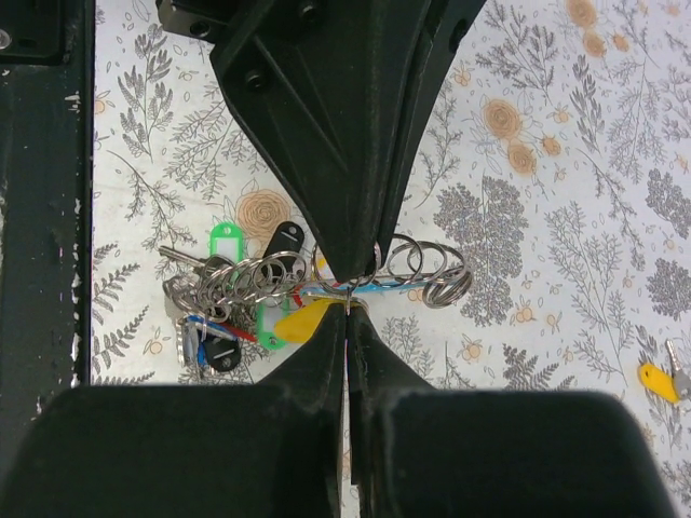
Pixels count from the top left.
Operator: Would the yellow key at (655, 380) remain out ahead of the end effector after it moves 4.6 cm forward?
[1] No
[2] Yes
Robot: [2] Yes
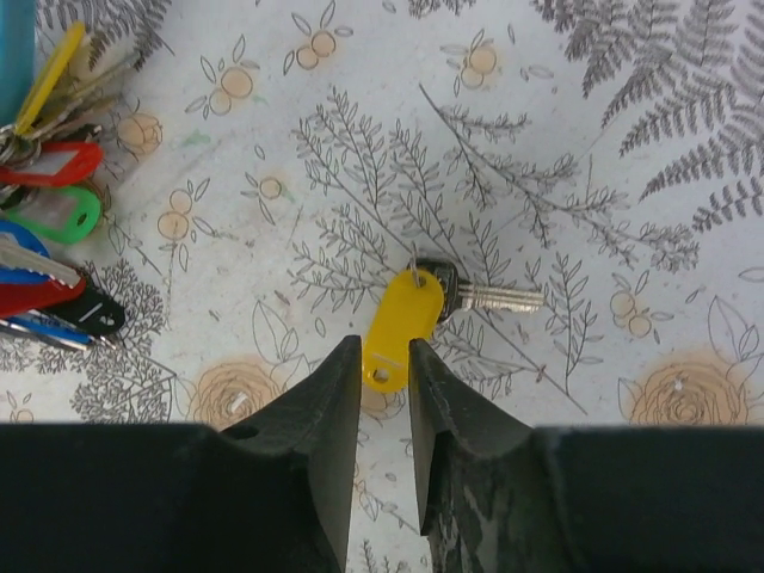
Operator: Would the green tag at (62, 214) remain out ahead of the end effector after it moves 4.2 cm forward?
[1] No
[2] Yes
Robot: [2] Yes
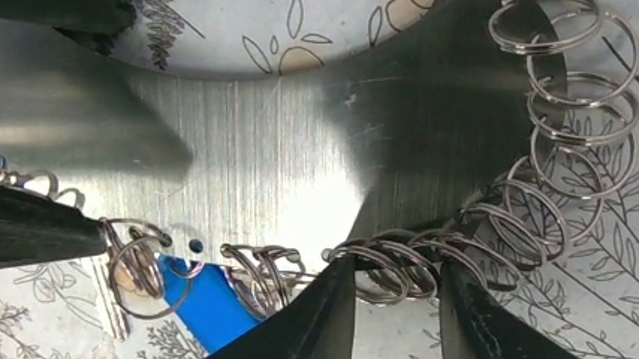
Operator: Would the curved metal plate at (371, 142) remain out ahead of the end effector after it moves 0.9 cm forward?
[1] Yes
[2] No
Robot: [1] Yes
